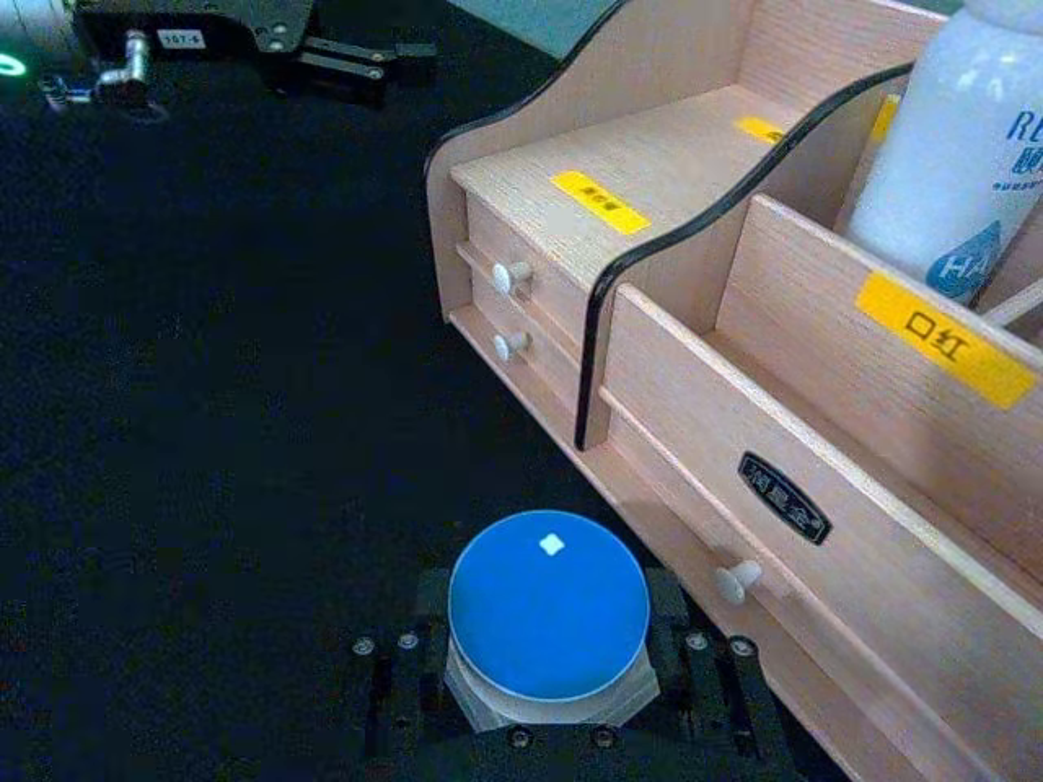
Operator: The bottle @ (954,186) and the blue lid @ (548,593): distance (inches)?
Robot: I'd say 6.1in.
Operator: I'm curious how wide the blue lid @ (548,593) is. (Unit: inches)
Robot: Approximately 1.8in.
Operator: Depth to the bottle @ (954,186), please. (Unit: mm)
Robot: Looks like 173mm.
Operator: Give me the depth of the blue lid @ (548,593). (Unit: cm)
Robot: Close to 15.3cm.
